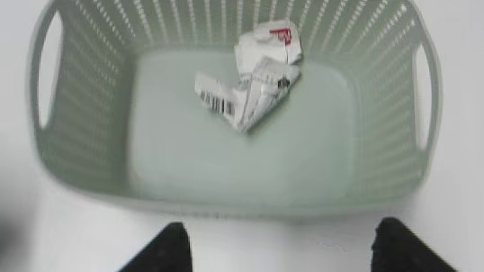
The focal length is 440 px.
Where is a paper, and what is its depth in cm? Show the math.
Pixel: (253, 86)
Edge pixels: (212, 111), (299, 36)
Apparent span = √((299 − 212)² + (111 − 36)²) = 115 px
Actual span ≈ 7.8 cm
Depth = focal length × actual span / apparent span = 440 × 7.8 / 115 = 29.8 cm
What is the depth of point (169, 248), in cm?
10.0
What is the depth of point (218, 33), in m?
0.299
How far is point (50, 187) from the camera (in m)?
0.286
